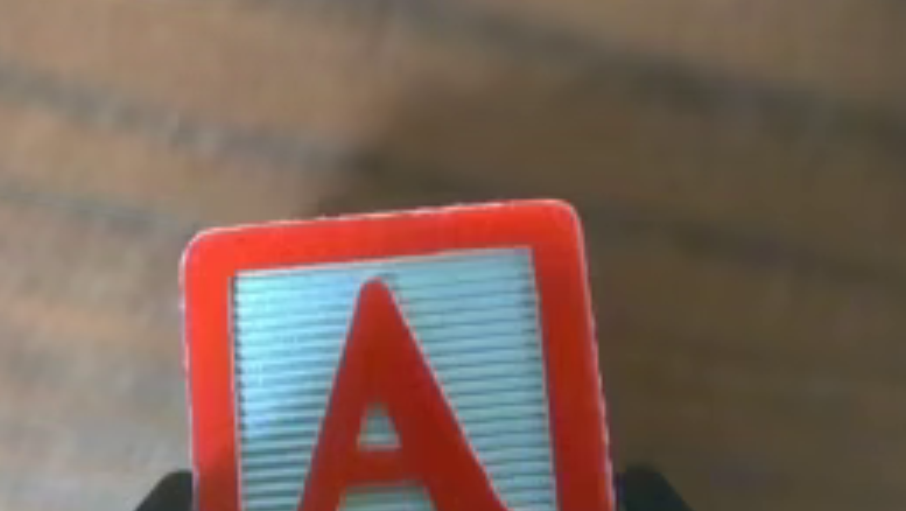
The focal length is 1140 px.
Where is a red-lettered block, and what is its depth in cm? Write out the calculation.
Position in the image: (390, 344)
Opposite edges: (192, 442), (604, 410)
Size in the image = sqrt((604 - 192)**2 + (442 - 410)**2) = 413 px
Real size ~ 3.0 cm
Depth = focal length * real size / size in the image = 1140 * 3.0 / 413 = 8.3 cm
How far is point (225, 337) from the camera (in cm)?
8.5
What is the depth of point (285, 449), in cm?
8.2
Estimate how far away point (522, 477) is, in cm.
8.0
